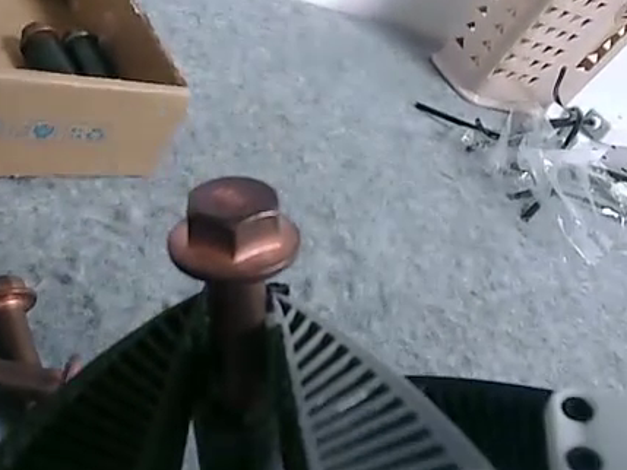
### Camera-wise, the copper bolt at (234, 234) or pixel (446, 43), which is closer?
The copper bolt at (234, 234)

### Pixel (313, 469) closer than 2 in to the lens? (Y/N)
N

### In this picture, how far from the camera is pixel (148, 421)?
9.4 cm

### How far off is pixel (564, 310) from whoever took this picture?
40.9 cm

